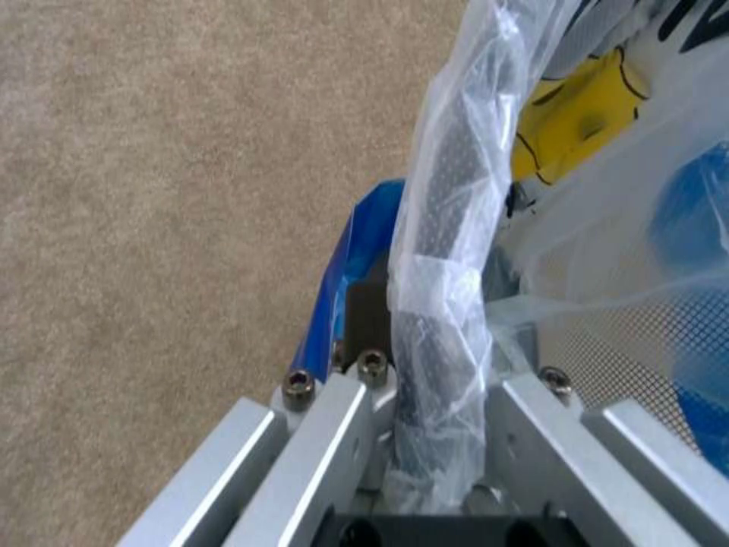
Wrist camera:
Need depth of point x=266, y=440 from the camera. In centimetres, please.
about 8 cm
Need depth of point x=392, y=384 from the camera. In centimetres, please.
about 10 cm
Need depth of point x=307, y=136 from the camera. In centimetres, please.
about 43 cm
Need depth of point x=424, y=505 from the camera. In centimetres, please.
about 10 cm
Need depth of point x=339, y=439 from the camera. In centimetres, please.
about 8 cm
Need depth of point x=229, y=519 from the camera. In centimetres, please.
about 7 cm
